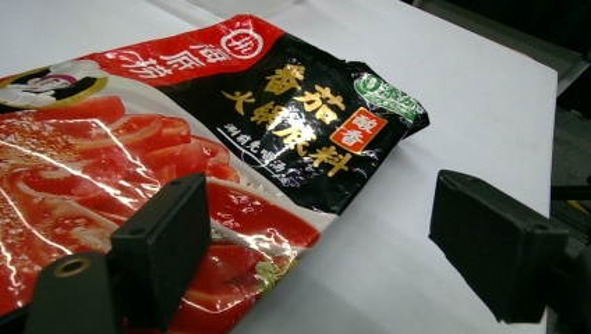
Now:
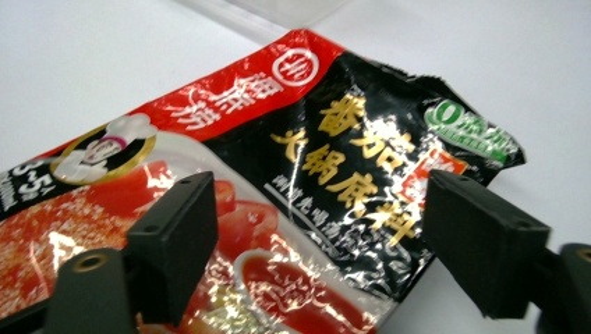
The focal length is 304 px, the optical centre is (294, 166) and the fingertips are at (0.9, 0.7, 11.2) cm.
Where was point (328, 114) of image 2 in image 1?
[272, 79]
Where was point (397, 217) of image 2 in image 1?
[334, 157]
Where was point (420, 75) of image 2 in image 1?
[349, 61]
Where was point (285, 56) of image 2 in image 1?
[232, 34]
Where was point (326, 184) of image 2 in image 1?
[273, 130]
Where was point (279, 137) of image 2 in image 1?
[229, 94]
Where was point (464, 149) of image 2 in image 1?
[385, 109]
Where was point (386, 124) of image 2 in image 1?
[323, 88]
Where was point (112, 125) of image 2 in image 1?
[56, 67]
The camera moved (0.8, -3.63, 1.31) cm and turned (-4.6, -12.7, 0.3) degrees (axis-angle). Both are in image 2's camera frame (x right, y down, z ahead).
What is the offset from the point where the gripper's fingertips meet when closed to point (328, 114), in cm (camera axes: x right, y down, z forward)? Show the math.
Match in image 1: (272, 79)
Lens distortion: small
With the camera's turn undone = (272, 79) rotated by (4.6, 12.7, -0.3) degrees = (340, 51)
Disparity in y = 51 - 114 = -63 px
Pixels from centre = 51 - 166 = -115 px
Depth = (focal length · move down - pixels from centre · move ahead) / disparity = (304 · (-3.63) - (-115) · 1.31) / (-63) = (-1103.52 - (-150.65)) / (-63) = -952.87 / (-63) = 15.1 cm
Right of the camera = (x - centre x) · depth / focal length = (328 - 294) · 15.1 / 304 = 1.7 cm
Down from the camera = (y - centre y) · depth / focal length = (114 - 166) · 15.1 / 304 = -2.6 cm
From the fingertips = (right, down, depth) - fingertips = (1.7, -2.6, 15.1) - (0.9, 0.7, 11.2) = (0.8, -3.3, 3.9) cm
Would the fingertips close on that exact spot? no
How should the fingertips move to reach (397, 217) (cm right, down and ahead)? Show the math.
Match in image 1: (334, 157)
Lens distortion: small
With the camera's turn undone = (334, 157) rotated by (4.6, 12.7, -0.3) degrees = (406, 131)
Disparity in y = 131 - 217 = -86 px
Pixels from centre = 131 - 166 = -35 px
Depth = (focal length · move down - pixels from centre · move ahead) / disparity = (304 · (-3.63) - (-35) · 1.31) / (-86) = (-1103.52 - (-45.85)) / (-86) = -1057.67 / (-86) = 12.3 cm
Right of the camera = (x - centre x) · depth / focal length = (397 - 294) · 12.3 / 304 = 4.2 cm
Down from the camera = (y - centre y) · depth / focal length = (217 - 166) · 12.3 / 304 = 2.1 cm
From the fingertips = (right, down, depth) - fingertips = (4.2, 2.1, 12.3) - (0.9, 0.7, 11.2) = (3.3, 1.4, 1.1) cm
Would the fingertips close on that exact spot? maybe
